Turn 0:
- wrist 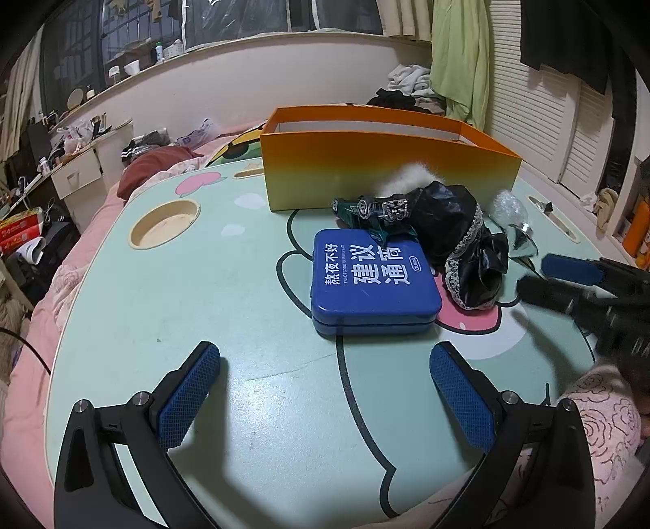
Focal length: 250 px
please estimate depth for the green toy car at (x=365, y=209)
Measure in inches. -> Around 6.0 inches
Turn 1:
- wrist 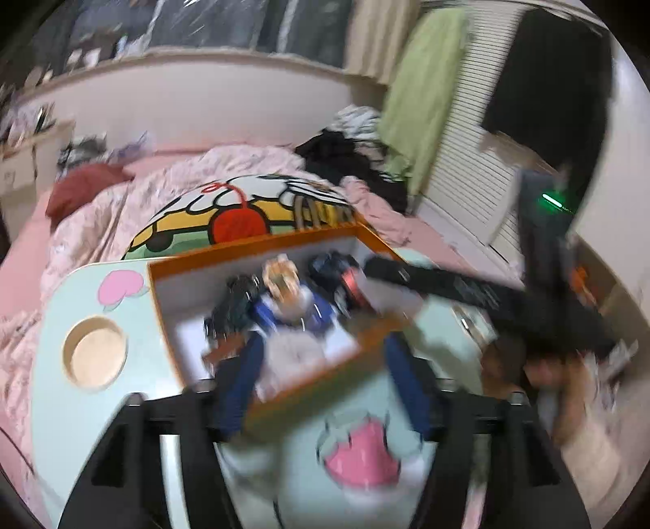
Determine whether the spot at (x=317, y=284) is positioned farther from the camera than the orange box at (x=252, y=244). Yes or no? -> Yes
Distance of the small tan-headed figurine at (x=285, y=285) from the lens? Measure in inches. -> Around 8.6 inches
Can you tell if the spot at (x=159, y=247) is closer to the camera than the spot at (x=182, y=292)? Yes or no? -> No
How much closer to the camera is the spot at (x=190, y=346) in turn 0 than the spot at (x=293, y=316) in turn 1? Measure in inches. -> 3.8 inches
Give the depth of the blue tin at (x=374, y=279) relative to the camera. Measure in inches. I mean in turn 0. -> Around 4.9 inches
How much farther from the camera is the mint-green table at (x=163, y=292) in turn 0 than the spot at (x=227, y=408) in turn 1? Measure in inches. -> 3.1 inches
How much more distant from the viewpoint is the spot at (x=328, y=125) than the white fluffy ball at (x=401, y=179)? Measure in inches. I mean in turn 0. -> Around 3.2 inches
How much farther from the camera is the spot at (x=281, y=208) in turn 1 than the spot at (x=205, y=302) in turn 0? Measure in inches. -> 7.0 inches
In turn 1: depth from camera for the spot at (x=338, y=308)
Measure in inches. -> Around 9.7 inches
